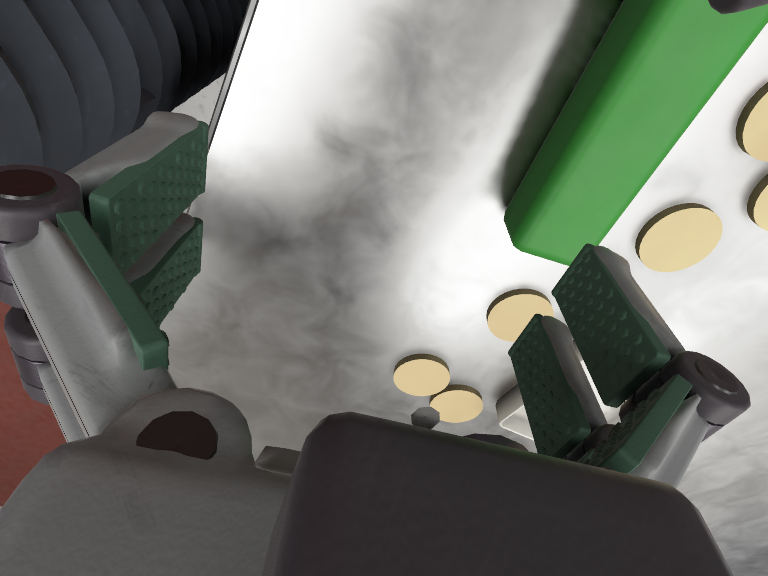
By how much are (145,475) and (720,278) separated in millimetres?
456

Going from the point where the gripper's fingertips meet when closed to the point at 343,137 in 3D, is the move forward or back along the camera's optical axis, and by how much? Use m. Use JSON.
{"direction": "forward", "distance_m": 0.171}

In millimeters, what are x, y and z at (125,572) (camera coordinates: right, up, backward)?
(-22, -24, -36)

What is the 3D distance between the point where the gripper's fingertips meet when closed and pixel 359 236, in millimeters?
226

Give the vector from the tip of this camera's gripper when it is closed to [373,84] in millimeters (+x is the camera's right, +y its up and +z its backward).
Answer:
(-7, 125, -149)

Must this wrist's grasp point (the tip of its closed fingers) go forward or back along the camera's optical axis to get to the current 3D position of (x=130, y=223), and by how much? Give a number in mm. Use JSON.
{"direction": "back", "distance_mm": 50}

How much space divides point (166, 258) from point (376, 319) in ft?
1.015

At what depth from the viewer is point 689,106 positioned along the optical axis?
239 mm

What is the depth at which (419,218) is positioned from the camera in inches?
13.59

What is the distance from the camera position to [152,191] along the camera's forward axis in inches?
3.57

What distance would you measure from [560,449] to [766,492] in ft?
2.334

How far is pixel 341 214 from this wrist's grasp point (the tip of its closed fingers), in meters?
0.218

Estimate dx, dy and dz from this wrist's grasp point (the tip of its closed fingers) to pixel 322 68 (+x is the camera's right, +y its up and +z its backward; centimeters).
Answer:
(-4.0, 13.3, -14.4)

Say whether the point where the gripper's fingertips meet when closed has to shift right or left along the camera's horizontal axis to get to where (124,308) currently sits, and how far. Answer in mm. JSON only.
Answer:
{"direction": "left", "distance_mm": 36}

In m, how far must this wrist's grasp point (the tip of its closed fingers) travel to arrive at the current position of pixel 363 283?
0.254

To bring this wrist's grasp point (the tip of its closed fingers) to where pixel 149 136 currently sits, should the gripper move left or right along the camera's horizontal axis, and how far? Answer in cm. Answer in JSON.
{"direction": "left", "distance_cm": 5.3}

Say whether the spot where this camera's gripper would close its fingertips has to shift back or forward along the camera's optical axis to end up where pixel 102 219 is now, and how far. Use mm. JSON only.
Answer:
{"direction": "back", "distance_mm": 57}

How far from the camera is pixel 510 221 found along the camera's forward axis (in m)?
0.315

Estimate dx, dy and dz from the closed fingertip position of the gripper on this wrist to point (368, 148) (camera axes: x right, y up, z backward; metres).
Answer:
(-0.011, 0.092, -0.175)

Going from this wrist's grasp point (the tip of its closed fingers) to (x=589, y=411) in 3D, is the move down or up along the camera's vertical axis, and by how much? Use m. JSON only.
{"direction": "down", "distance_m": 0.044}
